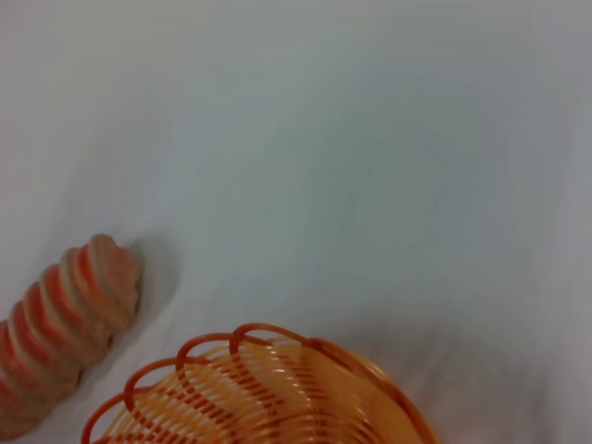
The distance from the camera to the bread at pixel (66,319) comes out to 322 mm.
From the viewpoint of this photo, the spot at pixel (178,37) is 427 mm away.
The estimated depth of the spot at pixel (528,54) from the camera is 270 mm.
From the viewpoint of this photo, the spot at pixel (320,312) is 281 mm away.
